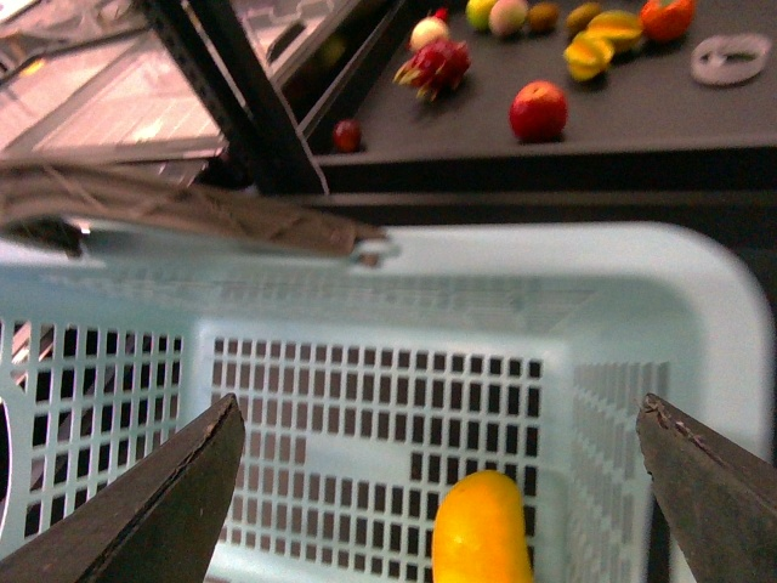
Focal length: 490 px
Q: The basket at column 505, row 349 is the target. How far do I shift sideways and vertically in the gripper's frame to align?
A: 7.9 cm right, 14.7 cm down
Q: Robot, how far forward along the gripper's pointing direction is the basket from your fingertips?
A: 22.1 cm
